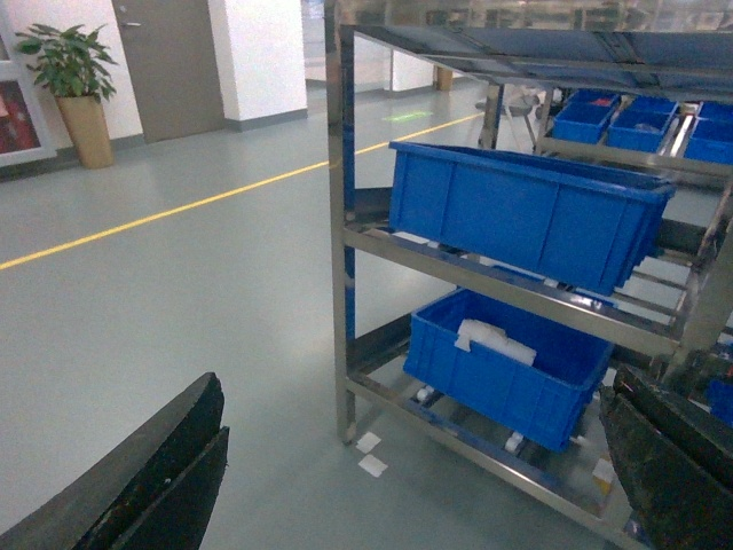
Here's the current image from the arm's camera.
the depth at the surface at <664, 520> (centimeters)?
Looks like 8 centimetres.
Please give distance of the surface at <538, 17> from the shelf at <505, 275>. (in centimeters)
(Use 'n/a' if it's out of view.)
About 38 centimetres, straight-line.
